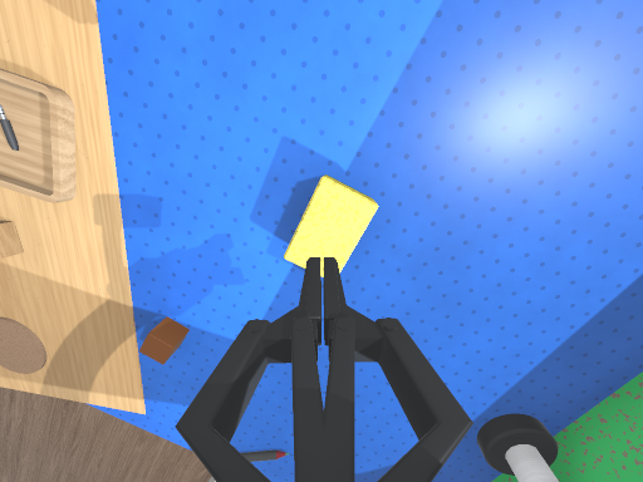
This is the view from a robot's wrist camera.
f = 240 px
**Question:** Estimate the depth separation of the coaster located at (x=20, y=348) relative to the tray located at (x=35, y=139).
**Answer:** 9.7 centimeters

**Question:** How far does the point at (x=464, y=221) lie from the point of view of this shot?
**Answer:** 24.9 centimeters

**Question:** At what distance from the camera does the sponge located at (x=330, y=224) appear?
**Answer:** 22.1 centimeters

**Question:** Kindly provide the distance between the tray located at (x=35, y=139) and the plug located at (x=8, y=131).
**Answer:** 2.3 centimeters

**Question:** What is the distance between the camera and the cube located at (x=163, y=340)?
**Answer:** 29.0 centimeters

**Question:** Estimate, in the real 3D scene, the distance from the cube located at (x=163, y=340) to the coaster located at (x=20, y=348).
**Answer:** 25.8 centimeters

